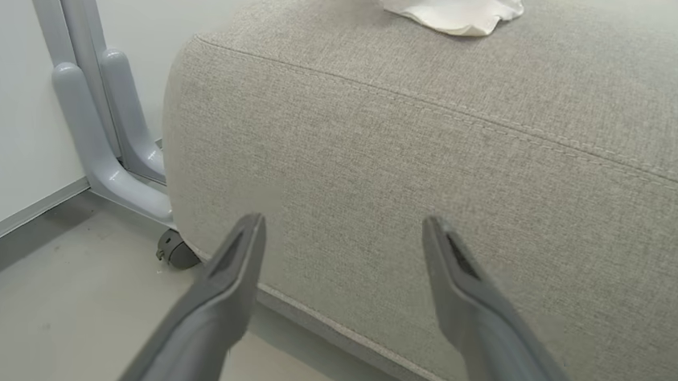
Question: Say whether the spot at pixel x=459, y=325 is located less than 4.5 centimeters from the camera that shot this.
Options: No | Yes
Answer: No

Question: Estimate how far from the lens the spot at pixel x=267, y=74 is.
Options: 12.8 centimeters | 19.5 centimeters | 29.6 centimeters
Answer: 29.6 centimeters

Question: Distance, the spot at pixel x=459, y=325 to the spot at pixel x=668, y=10?
Options: 82.2 centimeters | 28.2 centimeters | 48.1 centimeters | 16.5 centimeters
Answer: 48.1 centimeters

Question: Camera distance of the spot at pixel x=127, y=91?
Options: 36.2 centimeters | 23.1 centimeters | 56.6 centimeters | 88.7 centimeters
Answer: 56.6 centimeters

